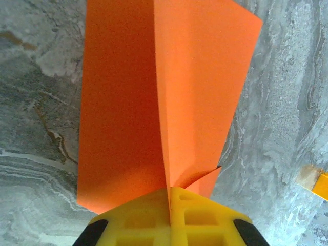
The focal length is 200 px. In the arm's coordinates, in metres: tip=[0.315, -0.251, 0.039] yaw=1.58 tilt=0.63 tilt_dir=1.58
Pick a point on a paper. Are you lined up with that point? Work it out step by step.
Paper: at (169, 92)
Going straight down, the gripper lands at: (147, 176)
Gap right in the picture ~ 0.015 m
Gap up in the picture ~ 0.043 m
Picture right, in the arm's axes = (cos(yaw), sin(yaw)) = (cos(1.58), sin(1.58)) = (-0.009, 1.000)
Picture up, in the arm's axes = (-sin(yaw), cos(yaw)) = (-1.000, -0.009)
Move = gap right * picture right + gap up * picture up = 0.015 * (-0.009, 1.000) + 0.043 * (-1.000, -0.009) = (-0.043, 0.015) m
Goal = tip + move = (0.315, -0.251) + (-0.043, 0.015) = (0.272, -0.236) m
Distance to move = sqrt((-0.043)**2 + 0.015**2) = 0.046 m
Lined up (within 0.02 m)? 0.046 >= 0.02, so no
